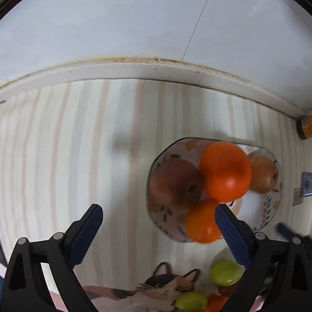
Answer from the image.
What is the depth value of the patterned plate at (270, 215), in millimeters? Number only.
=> 210
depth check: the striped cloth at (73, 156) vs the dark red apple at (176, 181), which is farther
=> striped cloth
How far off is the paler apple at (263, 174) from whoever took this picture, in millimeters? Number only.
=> 176
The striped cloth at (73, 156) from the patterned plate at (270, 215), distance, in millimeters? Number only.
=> 383
